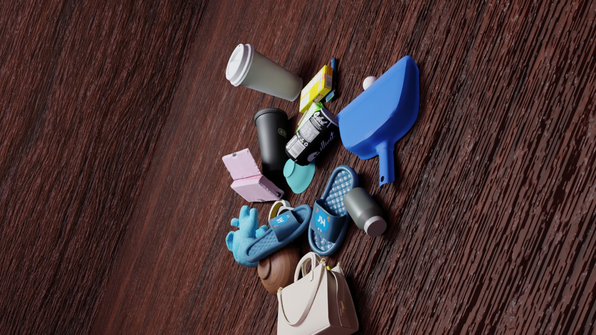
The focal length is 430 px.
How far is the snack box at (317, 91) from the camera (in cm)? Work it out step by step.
Edge pixels: (332, 72), (299, 108)
Physical span across the line of sight ~ 14.1 cm
Span in pixels = sqrt((332 - 299)**2 + (108 - 72)**2) = 49 px
Depth = focal length * physical span / span in pixels = 430 * 14.1 / 49 = 123.7 cm
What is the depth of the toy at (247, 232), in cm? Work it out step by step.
Edge pixels: (255, 208), (238, 263)
Physical span across the line of sight ~ 16.8 cm
Span in pixels = sqrt((255 - 238)**2 + (263 - 208)**2) = 58 px
Depth = focal length * physical span / span in pixels = 430 * 16.8 / 58 = 124.6 cm
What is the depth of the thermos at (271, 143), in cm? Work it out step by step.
Edge pixels: (269, 107), (280, 178)
Physical span across the line of sight ~ 21.6 cm
Span in pixels = sqrt((280 - 269)**2 + (178 - 107)**2) = 72 px
Depth = focal length * physical span / span in pixels = 430 * 21.6 / 72 = 129.0 cm
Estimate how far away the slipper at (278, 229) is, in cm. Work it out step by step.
Edge pixels: (244, 253), (311, 212)
Physical span across the line of sight ~ 19.8 cm
Span in pixels = sqrt((311 - 244)**2 + (253 - 212)**2) = 79 px
Depth = focal length * physical span / span in pixels = 430 * 19.8 / 79 = 107.8 cm
